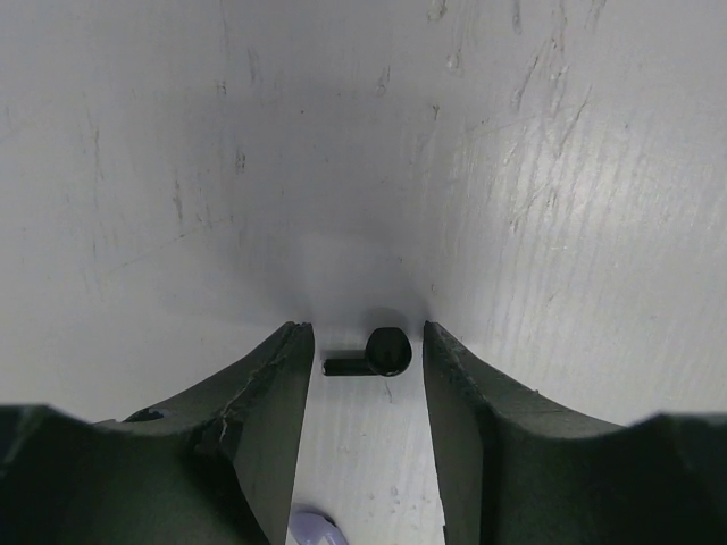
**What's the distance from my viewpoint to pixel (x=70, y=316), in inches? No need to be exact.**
Roughly 6 inches.

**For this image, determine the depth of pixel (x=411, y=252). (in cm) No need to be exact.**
14 centimeters, roughly.

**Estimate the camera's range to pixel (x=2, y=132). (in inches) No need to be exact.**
5 inches.

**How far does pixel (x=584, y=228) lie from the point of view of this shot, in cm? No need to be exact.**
13 centimeters from the camera.

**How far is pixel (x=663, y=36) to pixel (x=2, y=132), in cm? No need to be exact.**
My estimate is 19 centimeters.

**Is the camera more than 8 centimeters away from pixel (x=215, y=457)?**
No

